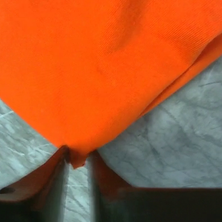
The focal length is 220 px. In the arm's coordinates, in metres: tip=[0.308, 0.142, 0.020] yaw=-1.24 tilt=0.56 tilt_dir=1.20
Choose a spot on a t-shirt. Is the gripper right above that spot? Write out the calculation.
T-shirt: at (81, 63)
Where the gripper would land: (77, 150)
Gap right in the picture ≈ 0.006 m
Gap up in the picture ≈ 0.061 m
Picture right, in the arm's axes = (cos(yaw), sin(yaw)) = (cos(-1.24), sin(-1.24)) = (0.325, -0.946)
Picture up, in the arm's axes = (-sin(yaw), cos(yaw)) = (0.946, 0.325)
Move = gap right × picture right + gap up × picture up = 0.006 × (0.325, -0.946) + 0.061 × (0.946, 0.325) = (0.060, 0.014) m
Target = tip + move = (0.308, 0.142) + (0.060, 0.014) = (0.368, 0.156) m
Distance to move = √(0.060² + 0.014²) = 0.062 m
Lined up (within 0.02 m)? 0.062 ≥ 0.02, so no
